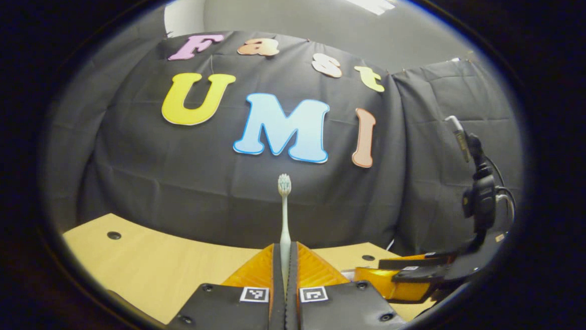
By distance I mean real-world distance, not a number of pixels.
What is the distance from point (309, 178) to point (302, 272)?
654mm

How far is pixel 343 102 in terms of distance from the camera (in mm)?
857

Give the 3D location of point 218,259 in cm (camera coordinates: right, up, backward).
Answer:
(-21.9, -31.9, -36.2)

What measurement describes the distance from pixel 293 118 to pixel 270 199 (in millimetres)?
443

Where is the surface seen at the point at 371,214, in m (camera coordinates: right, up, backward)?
(0.473, -0.326, -0.831)

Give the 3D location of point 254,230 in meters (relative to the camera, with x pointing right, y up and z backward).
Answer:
(-0.164, -0.324, -0.633)

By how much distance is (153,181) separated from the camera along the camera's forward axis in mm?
497

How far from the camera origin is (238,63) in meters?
0.69

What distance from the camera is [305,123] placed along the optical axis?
2.478ft

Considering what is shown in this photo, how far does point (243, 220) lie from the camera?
24.54 inches

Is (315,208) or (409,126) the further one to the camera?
(409,126)

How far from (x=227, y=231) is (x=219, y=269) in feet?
0.97

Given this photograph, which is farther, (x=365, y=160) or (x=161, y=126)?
(x=365, y=160)

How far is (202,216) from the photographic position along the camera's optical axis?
0.57 metres

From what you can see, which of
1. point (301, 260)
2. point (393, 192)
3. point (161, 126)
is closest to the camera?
point (301, 260)

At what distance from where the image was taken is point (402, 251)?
719mm

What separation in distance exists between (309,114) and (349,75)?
0.55 metres

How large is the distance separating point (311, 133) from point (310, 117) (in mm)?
97

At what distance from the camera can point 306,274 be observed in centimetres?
7.7

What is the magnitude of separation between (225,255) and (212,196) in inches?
11.50

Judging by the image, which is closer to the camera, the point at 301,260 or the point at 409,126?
the point at 301,260

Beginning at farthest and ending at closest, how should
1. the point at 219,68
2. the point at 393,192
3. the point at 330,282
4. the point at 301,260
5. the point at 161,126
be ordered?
the point at 393,192 > the point at 219,68 > the point at 161,126 > the point at 301,260 > the point at 330,282

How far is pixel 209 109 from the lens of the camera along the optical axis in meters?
0.63
